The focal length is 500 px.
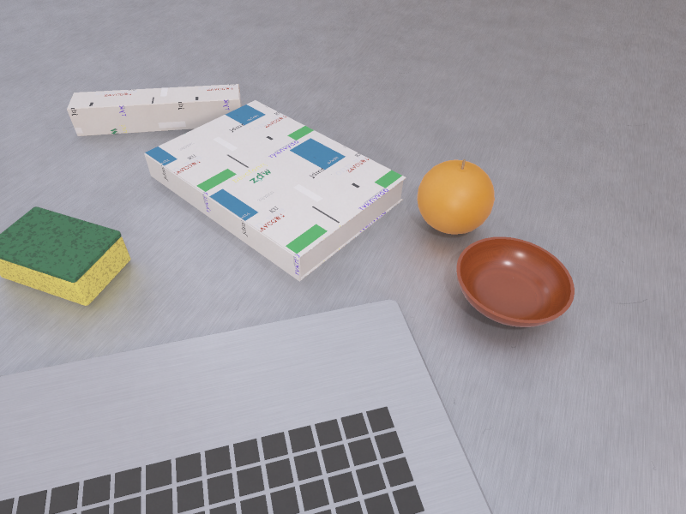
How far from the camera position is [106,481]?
31.9 centimetres

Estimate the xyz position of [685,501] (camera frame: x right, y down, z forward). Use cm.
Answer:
(23.0, 16.4, 33.3)

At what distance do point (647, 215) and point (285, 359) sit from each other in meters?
0.43

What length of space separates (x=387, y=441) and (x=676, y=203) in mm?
446

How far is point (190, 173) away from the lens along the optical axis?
1.701 ft

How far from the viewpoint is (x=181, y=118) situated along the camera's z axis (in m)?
0.62

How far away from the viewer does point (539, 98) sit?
718mm

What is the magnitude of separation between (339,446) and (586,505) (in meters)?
0.17

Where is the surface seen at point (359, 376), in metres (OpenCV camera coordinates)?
(0.013, 0.091, 0.378)

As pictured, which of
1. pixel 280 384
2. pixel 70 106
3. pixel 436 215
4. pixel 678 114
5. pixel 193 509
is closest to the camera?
pixel 193 509

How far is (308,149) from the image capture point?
0.56 metres

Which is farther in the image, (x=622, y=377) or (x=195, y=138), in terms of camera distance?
(x=195, y=138)

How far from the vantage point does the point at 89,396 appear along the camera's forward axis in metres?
0.36

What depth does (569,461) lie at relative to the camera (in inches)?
13.76

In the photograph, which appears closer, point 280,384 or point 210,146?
point 280,384

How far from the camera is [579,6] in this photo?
3.232 ft

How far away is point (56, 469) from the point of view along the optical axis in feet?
1.06

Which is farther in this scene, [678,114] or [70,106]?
[678,114]

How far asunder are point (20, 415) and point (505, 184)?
50.9 cm

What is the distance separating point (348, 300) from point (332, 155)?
18.4 centimetres

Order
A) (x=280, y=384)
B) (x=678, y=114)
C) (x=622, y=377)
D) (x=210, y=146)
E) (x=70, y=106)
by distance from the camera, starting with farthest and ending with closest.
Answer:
(x=678, y=114), (x=70, y=106), (x=210, y=146), (x=622, y=377), (x=280, y=384)

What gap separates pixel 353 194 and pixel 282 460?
0.27 m

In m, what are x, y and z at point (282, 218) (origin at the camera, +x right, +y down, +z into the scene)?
(-0.058, -0.036, 0.473)
